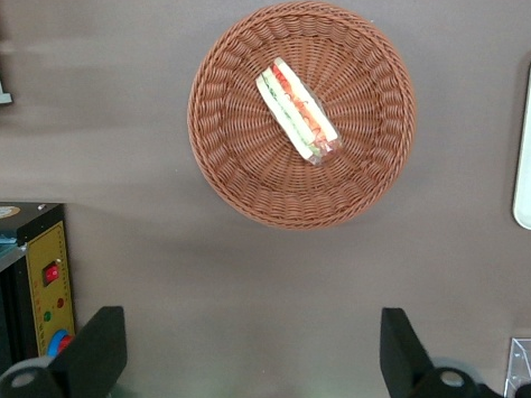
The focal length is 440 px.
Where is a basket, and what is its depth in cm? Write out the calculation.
Position in the image: (231, 158)
Edges: (221, 196), (382, 35)
Span in the image = sqrt((382 - 221)**2 + (196 - 35)**2) = 228 px
True span ~ 29.2 cm
Distance = focal length * true span / span in the image = 440 * 29.2 / 228 = 56.4 cm
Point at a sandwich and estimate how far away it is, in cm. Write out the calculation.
Position in the image: (297, 112)
Edges: (279, 122), (313, 99)
Span in the image = sqrt((313 - 279)**2 + (122 - 99)**2) = 41 px
True span ~ 4.9 cm
Distance = focal length * true span / span in the image = 440 * 4.9 / 41 = 52.6 cm
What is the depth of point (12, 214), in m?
0.58
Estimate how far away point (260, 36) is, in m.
0.56
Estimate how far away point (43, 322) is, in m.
0.58
